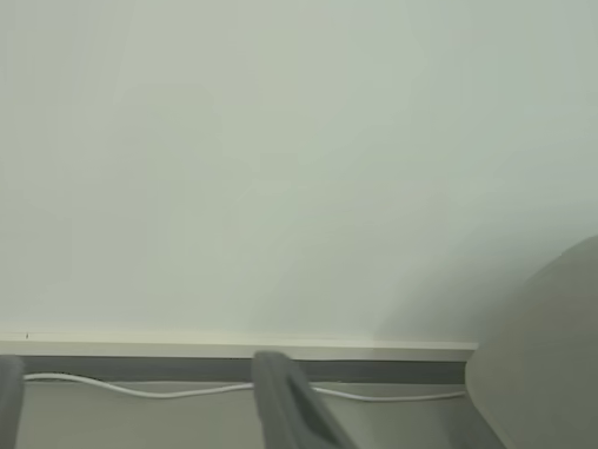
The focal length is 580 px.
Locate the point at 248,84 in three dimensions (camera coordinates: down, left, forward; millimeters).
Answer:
(-134, 49, 590)

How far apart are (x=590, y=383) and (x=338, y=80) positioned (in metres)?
0.367

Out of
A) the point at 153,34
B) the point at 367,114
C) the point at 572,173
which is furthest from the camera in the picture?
the point at 572,173

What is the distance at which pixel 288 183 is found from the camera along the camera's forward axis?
0.663 m

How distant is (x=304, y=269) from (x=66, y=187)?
30.5 cm

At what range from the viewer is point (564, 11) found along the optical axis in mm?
657

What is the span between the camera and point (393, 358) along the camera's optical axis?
33.61 inches

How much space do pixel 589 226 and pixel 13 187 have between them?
70.2 cm

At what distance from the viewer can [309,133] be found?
638 mm

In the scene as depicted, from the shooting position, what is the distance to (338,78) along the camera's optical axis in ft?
2.026

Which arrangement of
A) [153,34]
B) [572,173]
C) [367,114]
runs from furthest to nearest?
[572,173] > [367,114] > [153,34]

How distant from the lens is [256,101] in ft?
1.973

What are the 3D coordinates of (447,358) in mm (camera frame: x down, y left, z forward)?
(196, -213, 884)

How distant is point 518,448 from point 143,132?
19.90 inches

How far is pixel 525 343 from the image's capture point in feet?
2.152

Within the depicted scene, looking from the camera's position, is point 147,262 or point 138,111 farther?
point 147,262

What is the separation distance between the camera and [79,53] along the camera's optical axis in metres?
0.521

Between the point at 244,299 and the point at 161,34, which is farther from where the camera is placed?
the point at 244,299

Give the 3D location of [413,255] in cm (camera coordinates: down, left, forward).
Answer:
(4.1, -13.9, 77.5)

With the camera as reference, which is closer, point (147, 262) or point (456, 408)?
point (147, 262)

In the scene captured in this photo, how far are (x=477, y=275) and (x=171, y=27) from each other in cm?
51.0

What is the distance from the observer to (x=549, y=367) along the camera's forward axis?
2.045 ft

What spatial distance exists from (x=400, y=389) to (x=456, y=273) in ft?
0.624
